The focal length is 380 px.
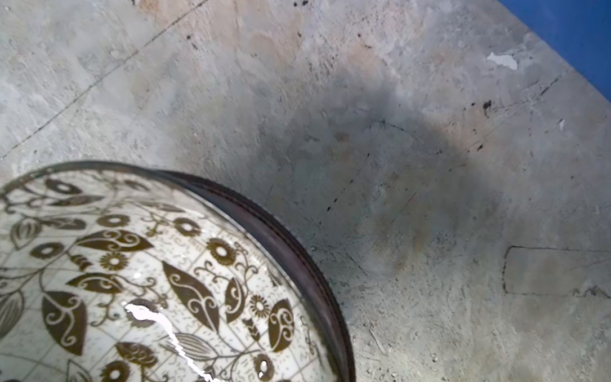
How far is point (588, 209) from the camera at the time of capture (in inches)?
5.55

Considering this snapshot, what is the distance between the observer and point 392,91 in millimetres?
150

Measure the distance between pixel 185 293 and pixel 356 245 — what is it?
0.224ft

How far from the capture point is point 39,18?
0.564 feet

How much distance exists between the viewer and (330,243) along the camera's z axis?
0.519ft

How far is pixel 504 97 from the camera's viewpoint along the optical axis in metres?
0.144

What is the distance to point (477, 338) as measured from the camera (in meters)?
0.151

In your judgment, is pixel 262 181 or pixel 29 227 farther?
pixel 262 181

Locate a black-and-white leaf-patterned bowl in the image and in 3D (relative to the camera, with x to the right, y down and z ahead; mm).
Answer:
[125, 346], at (-65, 54, 140)

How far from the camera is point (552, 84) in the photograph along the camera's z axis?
14.0 cm

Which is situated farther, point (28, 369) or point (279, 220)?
point (279, 220)

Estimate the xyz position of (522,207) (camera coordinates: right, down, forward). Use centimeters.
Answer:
(8.6, 0.6, 14.5)

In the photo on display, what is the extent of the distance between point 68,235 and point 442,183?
12.9 cm

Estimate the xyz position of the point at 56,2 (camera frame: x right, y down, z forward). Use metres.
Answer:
(-0.102, -0.072, 0.170)

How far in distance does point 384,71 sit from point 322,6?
1.32 inches

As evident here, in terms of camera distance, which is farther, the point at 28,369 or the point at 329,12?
the point at 329,12

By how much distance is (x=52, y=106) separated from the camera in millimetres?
174

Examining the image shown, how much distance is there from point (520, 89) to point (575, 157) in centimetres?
3.2
